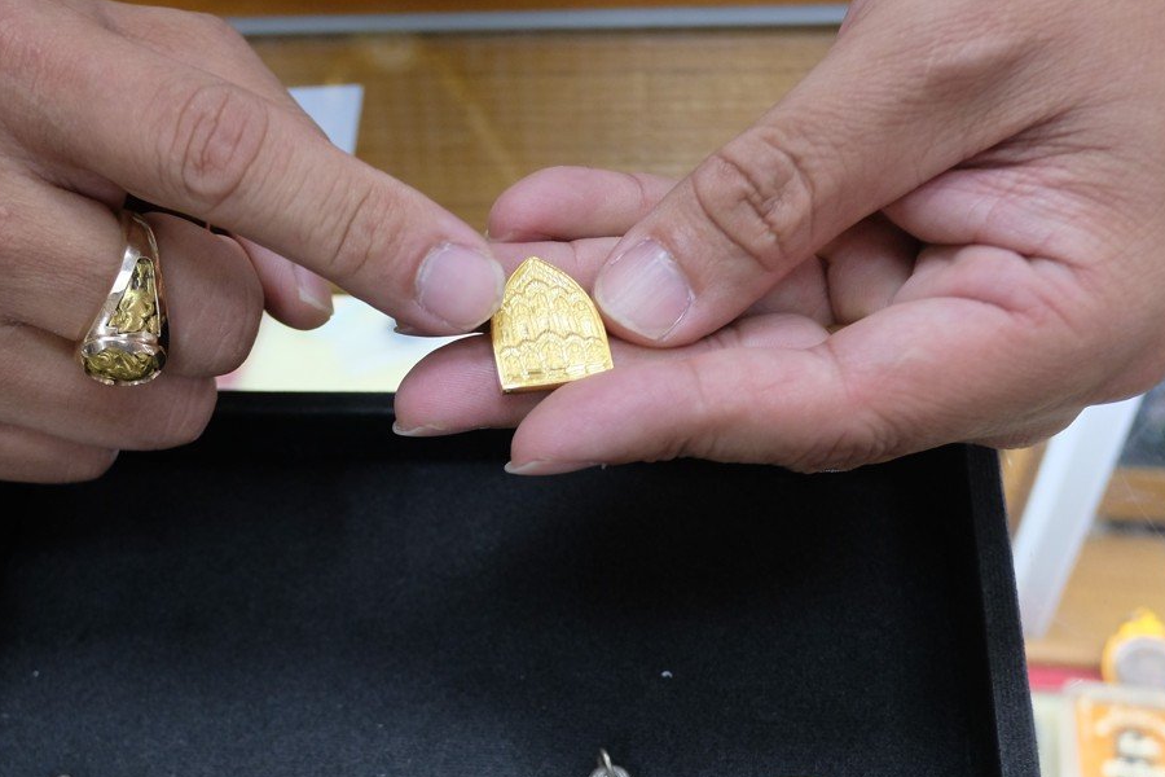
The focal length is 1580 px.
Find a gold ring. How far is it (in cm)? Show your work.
Location: (130, 316)
Endpoints: (118, 382), (145, 222)
Apparent size = √((145 - 118)² + (382 - 222)²) = 162 px
Physical size ≈ 2.1 cm
Distance from the camera = focal length · physical size / apparent size = 1580 · 2.1 / 162 = 20.5 cm
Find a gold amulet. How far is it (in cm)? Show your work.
Location: (546, 332)
Endpoints: (537, 259), (553, 386)
Apparent size = √((553 - 537)² + (386 - 259)²) = 128 px
Physical size ≈ 1.7 cm
Distance from the camera = focal length · physical size / apparent size = 1580 · 1.7 / 128 = 21.0 cm
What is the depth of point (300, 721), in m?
0.228
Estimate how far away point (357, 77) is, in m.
0.308
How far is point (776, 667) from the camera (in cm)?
22.3
